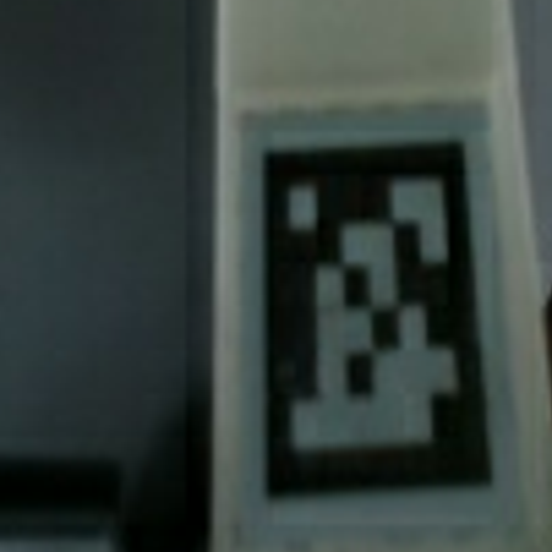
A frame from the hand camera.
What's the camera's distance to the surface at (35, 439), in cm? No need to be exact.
46 cm
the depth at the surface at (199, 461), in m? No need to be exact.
0.49 m
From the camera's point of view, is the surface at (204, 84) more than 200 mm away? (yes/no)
Yes
